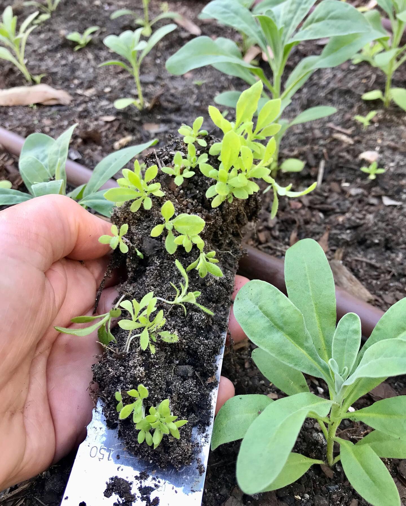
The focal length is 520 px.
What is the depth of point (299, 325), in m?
0.175
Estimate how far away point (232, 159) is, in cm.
18.9
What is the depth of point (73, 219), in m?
0.200
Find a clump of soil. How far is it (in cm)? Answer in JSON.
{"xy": [192, 330], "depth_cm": 19.0}
